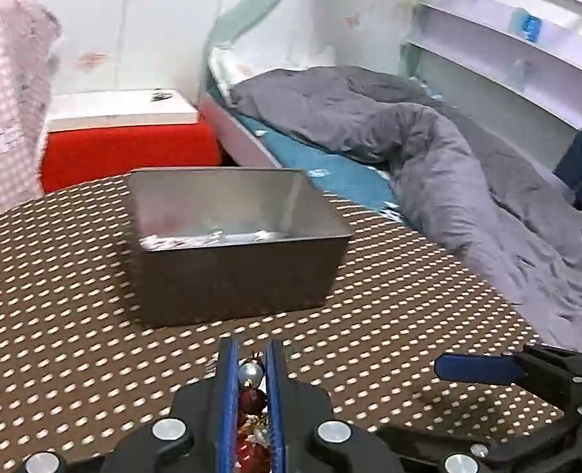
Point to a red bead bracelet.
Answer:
(252, 424)

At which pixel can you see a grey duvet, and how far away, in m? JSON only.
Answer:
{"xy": [434, 170], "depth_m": 0.985}

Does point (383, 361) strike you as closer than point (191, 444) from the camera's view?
No

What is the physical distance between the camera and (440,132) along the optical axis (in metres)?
1.06

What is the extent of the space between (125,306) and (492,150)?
1354 millimetres

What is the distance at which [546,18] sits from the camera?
55.77 inches

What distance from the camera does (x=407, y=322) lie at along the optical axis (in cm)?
32.1

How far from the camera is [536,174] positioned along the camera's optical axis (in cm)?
121.5

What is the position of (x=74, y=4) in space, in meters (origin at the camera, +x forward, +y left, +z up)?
(1.220, 0.789, 0.891)

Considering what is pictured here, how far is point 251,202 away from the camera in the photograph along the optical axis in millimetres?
339

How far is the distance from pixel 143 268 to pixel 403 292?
0.750 ft

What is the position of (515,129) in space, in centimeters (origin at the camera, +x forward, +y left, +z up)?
(165.9, -104.3, 49.5)

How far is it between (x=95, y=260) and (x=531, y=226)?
1.14 meters

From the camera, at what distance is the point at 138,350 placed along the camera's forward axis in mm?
237

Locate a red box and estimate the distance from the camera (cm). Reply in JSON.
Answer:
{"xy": [122, 152], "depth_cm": 135.1}

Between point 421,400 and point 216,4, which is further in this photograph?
point 216,4

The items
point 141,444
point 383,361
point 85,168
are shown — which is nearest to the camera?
point 141,444

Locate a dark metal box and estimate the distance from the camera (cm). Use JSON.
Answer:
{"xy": [233, 245], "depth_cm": 23.6}

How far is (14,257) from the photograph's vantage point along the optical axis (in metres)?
0.26

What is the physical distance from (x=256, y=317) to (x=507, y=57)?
189.6 centimetres

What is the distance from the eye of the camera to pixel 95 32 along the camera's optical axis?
133.3cm
